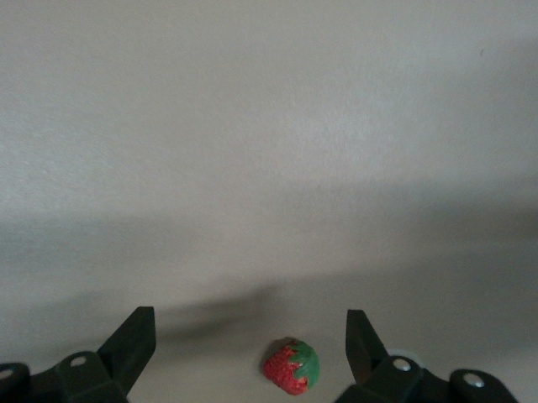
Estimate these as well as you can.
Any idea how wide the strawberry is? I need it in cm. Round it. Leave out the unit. 3
